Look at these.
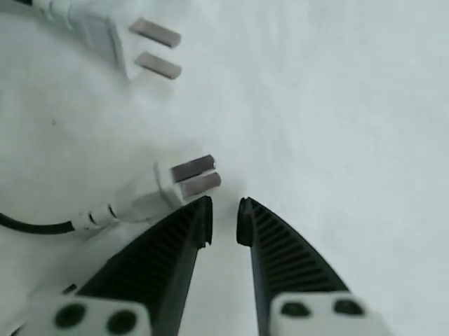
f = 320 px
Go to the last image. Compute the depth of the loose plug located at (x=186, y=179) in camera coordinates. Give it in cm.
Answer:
Approx. 12.9 cm
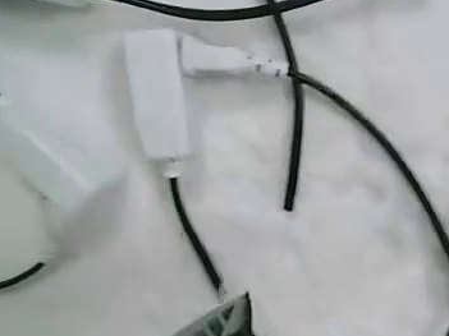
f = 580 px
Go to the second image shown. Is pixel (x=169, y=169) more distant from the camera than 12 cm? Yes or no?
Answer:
Yes
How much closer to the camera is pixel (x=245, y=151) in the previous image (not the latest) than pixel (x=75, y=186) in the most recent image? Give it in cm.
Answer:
14.3 cm
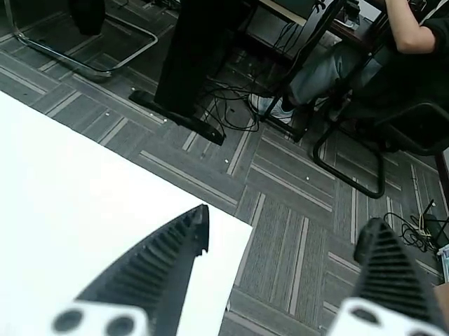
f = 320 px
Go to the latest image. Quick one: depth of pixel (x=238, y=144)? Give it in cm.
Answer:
Approx. 149.5 cm
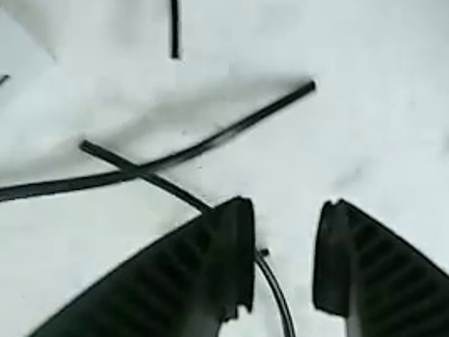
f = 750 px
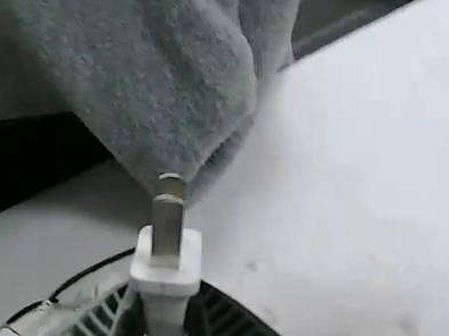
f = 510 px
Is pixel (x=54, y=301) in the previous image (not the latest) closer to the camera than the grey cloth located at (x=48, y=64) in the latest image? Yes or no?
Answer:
Yes
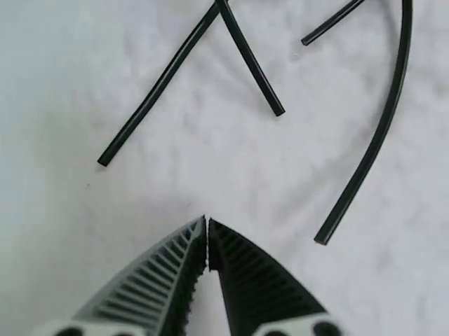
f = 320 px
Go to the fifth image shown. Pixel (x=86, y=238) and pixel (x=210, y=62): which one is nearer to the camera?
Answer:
Pixel (x=210, y=62)
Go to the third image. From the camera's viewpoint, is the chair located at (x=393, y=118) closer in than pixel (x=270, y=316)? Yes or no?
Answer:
No
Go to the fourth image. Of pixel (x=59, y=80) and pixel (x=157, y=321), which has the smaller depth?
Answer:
Pixel (x=157, y=321)
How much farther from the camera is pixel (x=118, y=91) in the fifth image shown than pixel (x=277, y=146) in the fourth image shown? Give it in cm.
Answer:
10.7 cm
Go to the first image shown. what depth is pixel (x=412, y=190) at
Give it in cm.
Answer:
Approx. 14.2 cm
